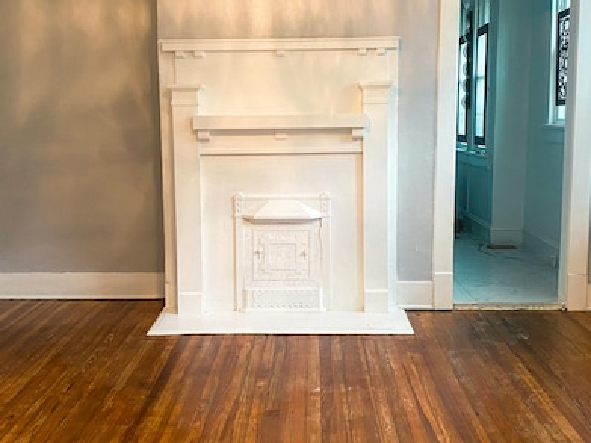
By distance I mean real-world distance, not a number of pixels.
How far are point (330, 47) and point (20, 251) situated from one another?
8.36 feet

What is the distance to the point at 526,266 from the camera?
5396mm

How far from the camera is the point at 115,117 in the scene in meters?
4.42

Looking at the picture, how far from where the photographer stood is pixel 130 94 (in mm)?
4387

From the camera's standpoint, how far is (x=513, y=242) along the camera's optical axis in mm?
6288

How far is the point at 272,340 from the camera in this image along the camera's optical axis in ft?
12.2

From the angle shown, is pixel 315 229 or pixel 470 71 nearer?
pixel 315 229

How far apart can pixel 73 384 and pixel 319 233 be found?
164 cm

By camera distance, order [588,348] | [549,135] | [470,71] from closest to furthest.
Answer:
[588,348] < [549,135] < [470,71]

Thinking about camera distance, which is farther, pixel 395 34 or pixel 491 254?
pixel 491 254

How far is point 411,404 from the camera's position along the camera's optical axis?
2.90 metres

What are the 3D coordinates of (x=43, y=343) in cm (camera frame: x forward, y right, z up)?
(370, -141, -68)

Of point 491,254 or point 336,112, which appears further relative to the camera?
point 491,254

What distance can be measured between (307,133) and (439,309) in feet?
4.62

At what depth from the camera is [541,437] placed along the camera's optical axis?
259 cm

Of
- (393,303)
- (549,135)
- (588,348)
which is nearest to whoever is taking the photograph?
(588,348)

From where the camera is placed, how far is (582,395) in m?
2.97

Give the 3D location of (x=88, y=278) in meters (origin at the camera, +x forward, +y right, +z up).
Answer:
(4.58, -1.44, -0.40)

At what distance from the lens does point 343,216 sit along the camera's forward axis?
13.2 feet

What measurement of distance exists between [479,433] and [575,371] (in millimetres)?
888

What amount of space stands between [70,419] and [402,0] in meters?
2.96

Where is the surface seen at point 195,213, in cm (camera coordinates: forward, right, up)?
(402, -61, 5)

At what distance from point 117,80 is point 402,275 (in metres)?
2.29
